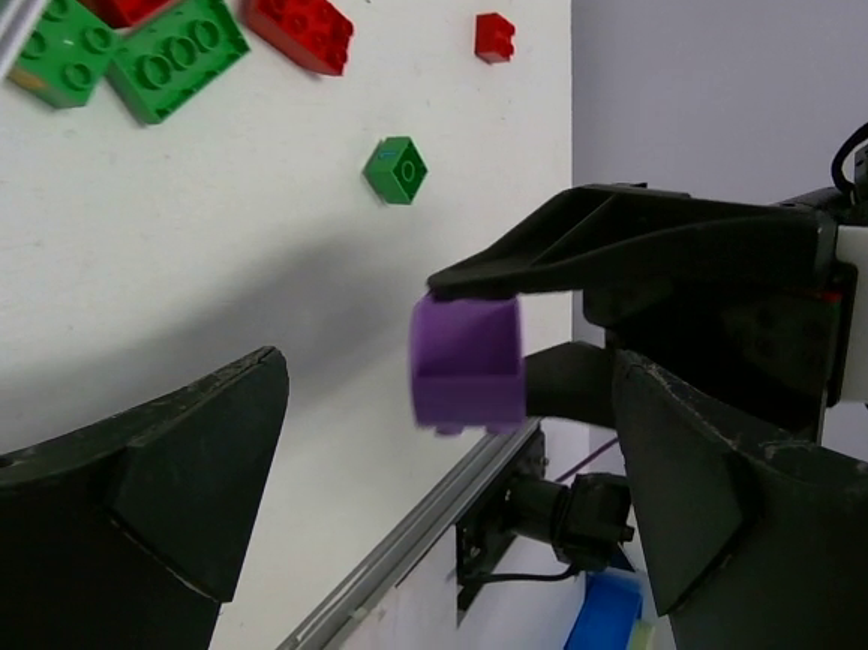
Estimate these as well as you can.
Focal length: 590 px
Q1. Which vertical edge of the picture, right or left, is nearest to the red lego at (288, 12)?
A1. Left

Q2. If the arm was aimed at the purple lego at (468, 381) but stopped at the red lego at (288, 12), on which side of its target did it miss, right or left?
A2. Left

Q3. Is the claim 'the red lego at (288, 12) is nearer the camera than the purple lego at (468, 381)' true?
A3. No

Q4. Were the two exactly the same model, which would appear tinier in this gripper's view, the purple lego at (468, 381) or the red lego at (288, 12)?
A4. The red lego

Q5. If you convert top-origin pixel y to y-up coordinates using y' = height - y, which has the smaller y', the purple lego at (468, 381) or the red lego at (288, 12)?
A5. The purple lego

